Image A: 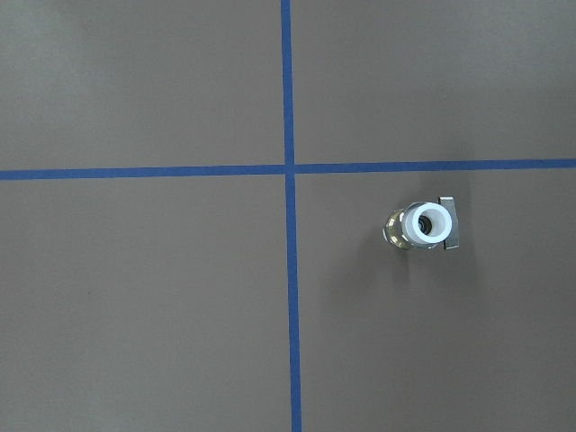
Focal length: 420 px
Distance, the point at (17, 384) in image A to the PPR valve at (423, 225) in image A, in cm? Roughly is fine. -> It's about 43 centimetres.
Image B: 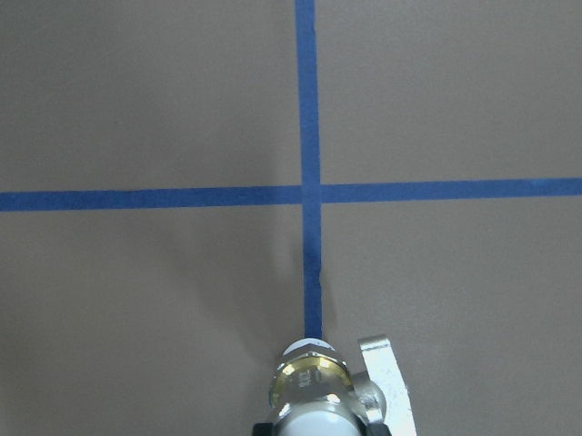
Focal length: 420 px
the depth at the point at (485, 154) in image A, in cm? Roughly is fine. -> The point at (485, 154) in image A sits about 45 centimetres away.
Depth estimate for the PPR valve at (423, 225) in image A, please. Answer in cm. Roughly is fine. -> The depth is 38 centimetres.
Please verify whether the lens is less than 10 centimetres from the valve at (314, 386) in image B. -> no
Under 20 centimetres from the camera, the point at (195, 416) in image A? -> no
